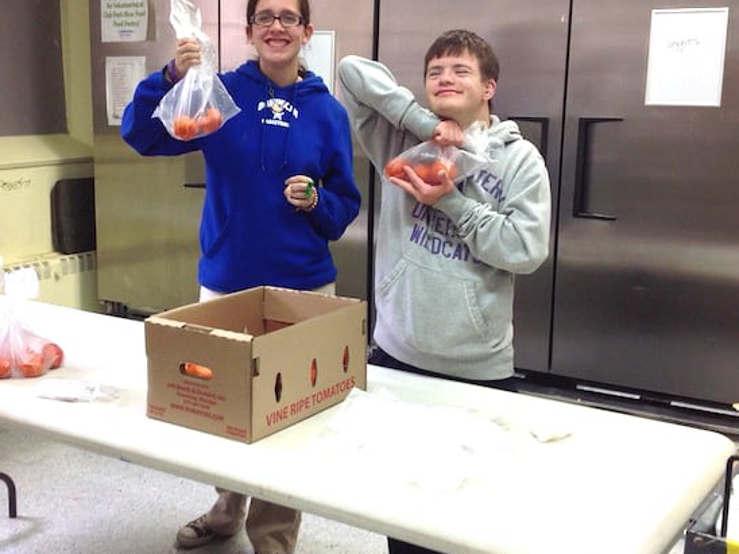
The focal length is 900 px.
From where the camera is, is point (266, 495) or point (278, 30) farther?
point (278, 30)

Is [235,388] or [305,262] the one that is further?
[305,262]

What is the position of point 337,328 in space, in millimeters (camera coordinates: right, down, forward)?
(-55, 87, 1543)

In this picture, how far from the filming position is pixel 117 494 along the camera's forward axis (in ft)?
9.20

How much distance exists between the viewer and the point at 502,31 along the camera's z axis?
2.95 meters

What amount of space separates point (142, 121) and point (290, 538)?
1127 millimetres

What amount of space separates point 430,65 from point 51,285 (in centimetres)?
237

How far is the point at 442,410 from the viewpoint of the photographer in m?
1.54

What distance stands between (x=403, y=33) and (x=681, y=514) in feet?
7.14

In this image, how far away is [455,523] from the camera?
118cm

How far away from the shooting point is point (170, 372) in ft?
4.76

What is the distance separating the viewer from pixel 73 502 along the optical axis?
2.75 m

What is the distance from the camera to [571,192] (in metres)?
2.94

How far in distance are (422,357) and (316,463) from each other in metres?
0.58

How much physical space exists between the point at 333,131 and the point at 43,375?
0.87 meters

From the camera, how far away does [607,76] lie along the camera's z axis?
285 centimetres

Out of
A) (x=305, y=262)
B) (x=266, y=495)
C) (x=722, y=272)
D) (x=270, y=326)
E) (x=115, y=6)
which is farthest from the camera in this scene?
(x=115, y=6)

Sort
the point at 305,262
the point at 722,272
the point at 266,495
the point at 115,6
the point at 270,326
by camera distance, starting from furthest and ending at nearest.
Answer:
the point at 115,6, the point at 722,272, the point at 305,262, the point at 270,326, the point at 266,495

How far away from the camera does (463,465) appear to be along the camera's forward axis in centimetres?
131

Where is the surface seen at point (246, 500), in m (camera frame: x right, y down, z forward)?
(-0.35, 0.64, 2.59)

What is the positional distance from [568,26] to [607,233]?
0.67 metres

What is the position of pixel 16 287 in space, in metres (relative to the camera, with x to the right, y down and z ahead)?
(-0.74, 0.02, 1.85)

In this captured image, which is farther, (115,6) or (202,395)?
(115,6)
